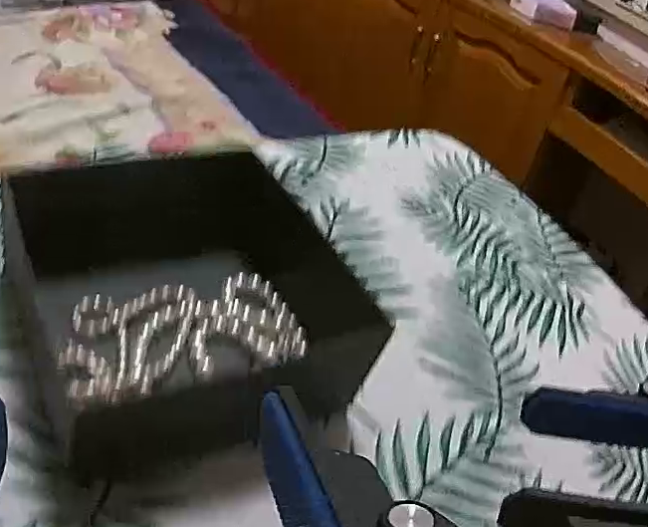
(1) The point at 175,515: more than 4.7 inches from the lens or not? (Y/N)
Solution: Y.
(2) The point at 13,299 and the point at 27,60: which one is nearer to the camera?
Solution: The point at 13,299 is nearer.
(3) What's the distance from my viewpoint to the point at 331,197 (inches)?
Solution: Looks like 15.8 inches.
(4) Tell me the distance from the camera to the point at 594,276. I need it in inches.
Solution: 17.0 inches from the camera.
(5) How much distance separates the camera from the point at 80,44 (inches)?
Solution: Depth: 45.1 inches.
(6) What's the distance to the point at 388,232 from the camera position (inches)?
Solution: Looks like 15.3 inches.
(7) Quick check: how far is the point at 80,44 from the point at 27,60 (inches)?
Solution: They're about 5.4 inches apart.
